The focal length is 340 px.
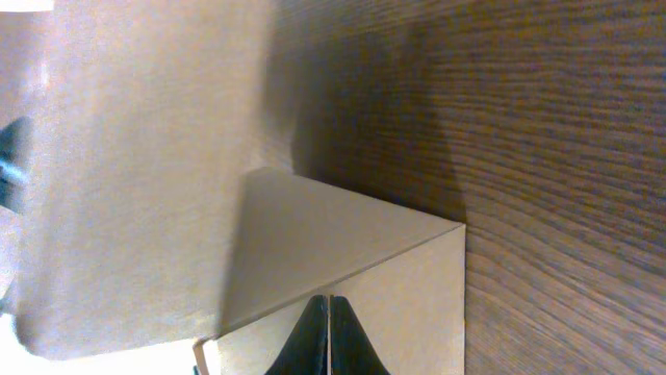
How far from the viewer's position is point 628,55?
0.261ft

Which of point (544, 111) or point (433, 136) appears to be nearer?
point (544, 111)

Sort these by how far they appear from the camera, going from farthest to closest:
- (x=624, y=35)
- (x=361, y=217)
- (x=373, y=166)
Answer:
(x=373, y=166)
(x=361, y=217)
(x=624, y=35)

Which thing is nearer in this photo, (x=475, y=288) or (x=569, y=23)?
(x=569, y=23)

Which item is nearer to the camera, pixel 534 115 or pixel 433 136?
pixel 534 115

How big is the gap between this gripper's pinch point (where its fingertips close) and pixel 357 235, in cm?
4.4

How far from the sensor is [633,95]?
0.263ft

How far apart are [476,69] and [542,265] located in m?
0.069

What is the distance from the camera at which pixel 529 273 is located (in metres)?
0.114

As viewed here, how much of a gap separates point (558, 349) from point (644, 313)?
32 mm

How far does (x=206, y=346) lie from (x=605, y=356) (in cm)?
11.4

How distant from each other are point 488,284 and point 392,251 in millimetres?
45

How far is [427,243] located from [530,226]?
0.034m

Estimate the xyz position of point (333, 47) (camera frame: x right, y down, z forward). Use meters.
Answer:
(0.002, -0.079, 0.191)

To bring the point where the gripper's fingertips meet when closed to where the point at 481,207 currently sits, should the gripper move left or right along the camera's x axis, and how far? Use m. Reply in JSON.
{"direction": "right", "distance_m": 0.057}

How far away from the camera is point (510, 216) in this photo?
11.6 centimetres

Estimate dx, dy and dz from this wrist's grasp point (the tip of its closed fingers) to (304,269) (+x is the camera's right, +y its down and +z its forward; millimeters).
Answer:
(-8, -7, 19)

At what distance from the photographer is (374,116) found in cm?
17.2

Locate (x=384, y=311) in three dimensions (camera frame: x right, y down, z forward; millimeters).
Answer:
(18, 43, 114)

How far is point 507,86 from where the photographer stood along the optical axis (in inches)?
4.21

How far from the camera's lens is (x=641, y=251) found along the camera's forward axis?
85 mm

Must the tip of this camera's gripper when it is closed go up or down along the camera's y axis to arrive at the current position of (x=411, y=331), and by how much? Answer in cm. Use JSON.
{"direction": "down", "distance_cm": 1.8}

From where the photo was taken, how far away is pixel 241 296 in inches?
4.04

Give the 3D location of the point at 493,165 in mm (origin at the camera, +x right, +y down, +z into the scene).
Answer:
(57, -7, 117)

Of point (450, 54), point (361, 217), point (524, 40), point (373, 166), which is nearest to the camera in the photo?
point (524, 40)

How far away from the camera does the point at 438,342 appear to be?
0.440 feet
